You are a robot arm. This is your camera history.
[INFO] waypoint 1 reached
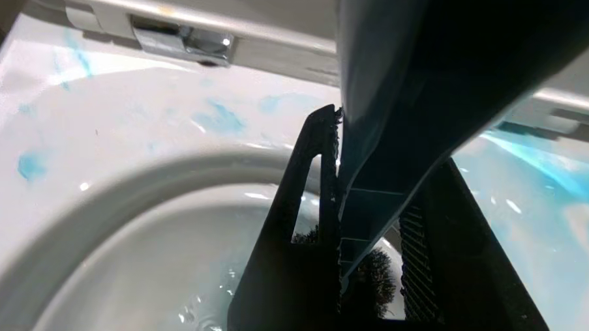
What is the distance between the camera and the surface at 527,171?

Maybe 255 mm.

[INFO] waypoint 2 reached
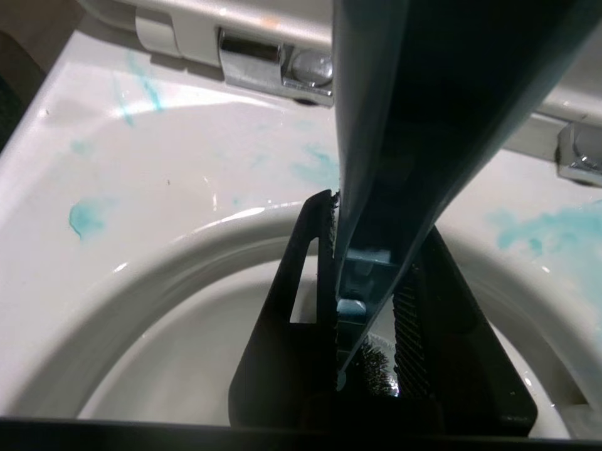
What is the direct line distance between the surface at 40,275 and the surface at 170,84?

Around 110 mm.

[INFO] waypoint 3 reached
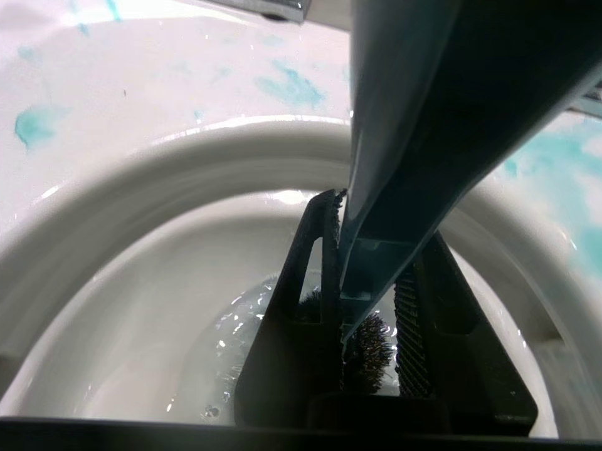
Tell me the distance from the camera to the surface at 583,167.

179 mm from the camera.

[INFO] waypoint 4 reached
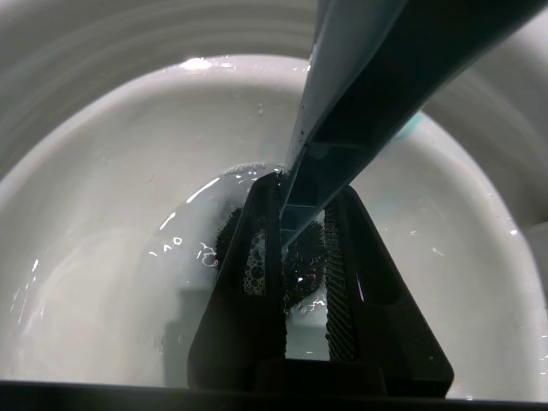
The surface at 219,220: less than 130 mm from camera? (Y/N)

N

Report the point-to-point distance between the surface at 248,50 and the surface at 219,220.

It comes to 112 mm.

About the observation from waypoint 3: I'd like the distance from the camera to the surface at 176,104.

Its depth is about 185 mm.

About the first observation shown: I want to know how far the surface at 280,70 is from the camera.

I'd estimate 270 mm.

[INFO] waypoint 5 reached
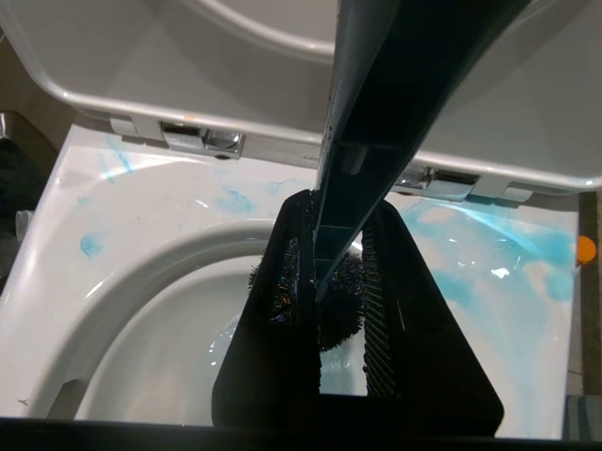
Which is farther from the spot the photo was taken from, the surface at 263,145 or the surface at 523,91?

The surface at 263,145, by depth.

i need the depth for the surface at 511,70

I'd say 215 mm.

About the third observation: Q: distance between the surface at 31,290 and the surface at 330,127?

Best guess: 154 mm.

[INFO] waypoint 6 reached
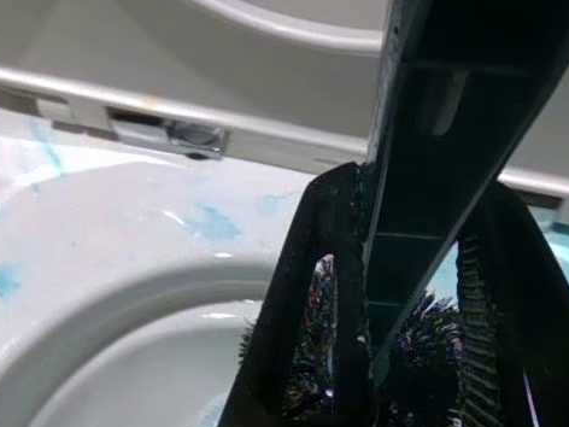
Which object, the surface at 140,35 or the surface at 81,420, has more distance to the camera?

It would be the surface at 81,420.

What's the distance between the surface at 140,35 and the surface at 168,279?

roughly 132 mm

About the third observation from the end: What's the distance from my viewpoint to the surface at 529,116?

It's 153 mm away.

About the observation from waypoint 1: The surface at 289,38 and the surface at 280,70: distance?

Roughly 33 mm.

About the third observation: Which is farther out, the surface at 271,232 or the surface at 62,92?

It would be the surface at 271,232.

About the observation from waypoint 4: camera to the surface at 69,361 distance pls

Approximately 208 mm.

